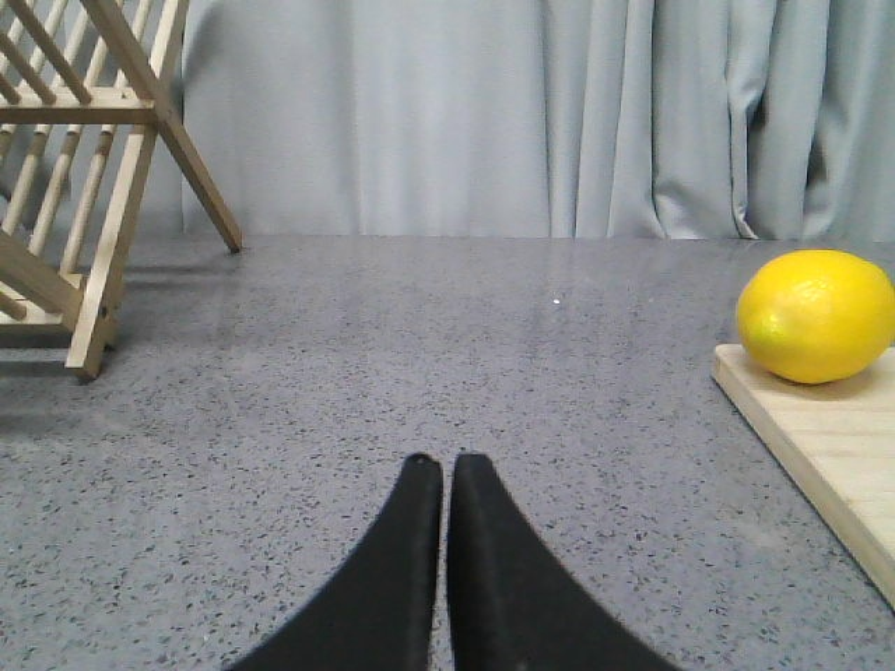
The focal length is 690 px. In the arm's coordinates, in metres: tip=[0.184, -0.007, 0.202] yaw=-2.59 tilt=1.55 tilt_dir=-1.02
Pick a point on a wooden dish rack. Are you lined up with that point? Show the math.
Wooden dish rack: at (53, 292)
Going straight down, the gripper lands: below the picture
Error right in the picture ≈ -0.206 m
Error up in the picture ≈ 0.251 m
Picture right, in the arm's axes = (cos(yaw), sin(yaw)) = (cos(-2.59), sin(-2.59)) = (-0.852, -0.524)
Picture up, in the arm's axes = (-sin(yaw), cos(yaw)) = (0.524, -0.852)
Move = error right × picture right + error up × picture up = -0.206 × (-0.852, -0.524) + 0.251 × (0.524, -0.852) = (0.307, -0.106) m
Target = tip + move = (0.184, -0.007) + (0.307, -0.106) = (0.491, -0.113) m
Length of the move = √(0.307² + (-0.106)²) = 0.325 m
Lined up (within 0.02 m)? 0.325 ≥ 0.02, so no
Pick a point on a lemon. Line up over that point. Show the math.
Lemon: at (815, 311)
Going straight down, the gripper lands: below the picture
Error right in the picture ≈ 0.170 m
Error up in the picture ≈ 0.197 m
Picture right, in the arm's axes = (cos(yaw), sin(yaw)) = (cos(-2.59), sin(-2.59)) = (-0.852, -0.524)
Picture up, in the arm's axes = (-sin(yaw), cos(yaw)) = (0.524, -0.852)
Move = error right × picture right + error up × picture up = 0.170 × (-0.852, -0.524) + 0.197 × (0.524, -0.852) = (-0.042, -0.257) m
Target = tip + move = (0.184, -0.007) + (-0.042, -0.257) = (0.142, -0.264) m
Length of the move = √((-0.042)² + (-0.257)²) = 0.260 m
Lined up before moving (within 0.02 m)? 0.260 ≥ 0.02, so no
